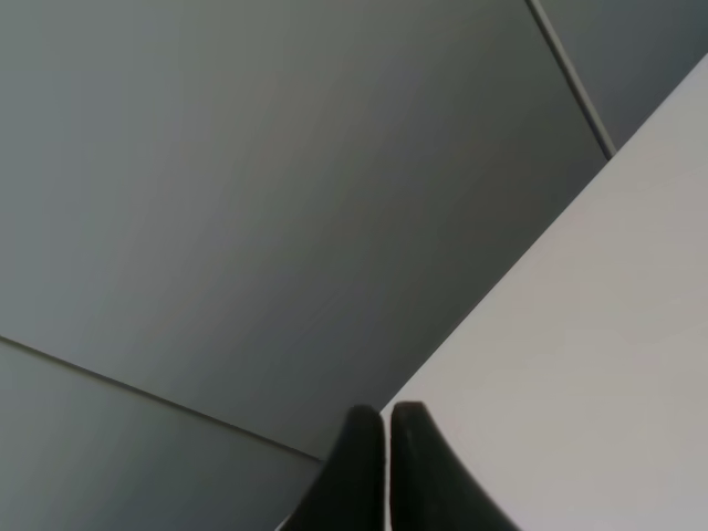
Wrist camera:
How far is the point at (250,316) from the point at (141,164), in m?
approx. 0.143 metres
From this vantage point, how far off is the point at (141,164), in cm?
approx. 37.6 centimetres
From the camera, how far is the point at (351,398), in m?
approx. 0.581 metres
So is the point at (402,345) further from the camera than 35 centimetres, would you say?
yes
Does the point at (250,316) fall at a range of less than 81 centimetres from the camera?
yes
